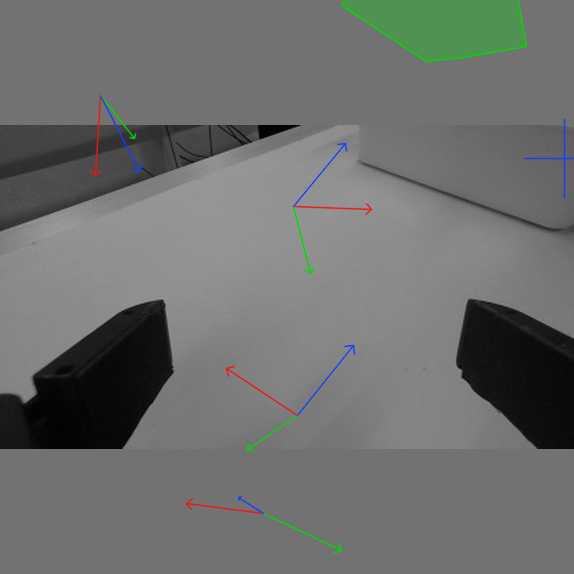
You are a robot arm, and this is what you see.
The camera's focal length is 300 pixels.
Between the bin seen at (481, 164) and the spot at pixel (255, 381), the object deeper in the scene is the bin seen at (481, 164).
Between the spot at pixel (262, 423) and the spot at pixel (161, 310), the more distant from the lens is the spot at pixel (262, 423).
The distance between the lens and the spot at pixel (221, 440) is 6.9 in.
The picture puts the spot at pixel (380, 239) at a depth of 12.2 in.
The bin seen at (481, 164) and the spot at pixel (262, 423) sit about 13.1 in from each other.
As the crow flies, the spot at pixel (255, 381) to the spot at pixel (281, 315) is 2.3 in.
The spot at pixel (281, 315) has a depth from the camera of 9.5 in.
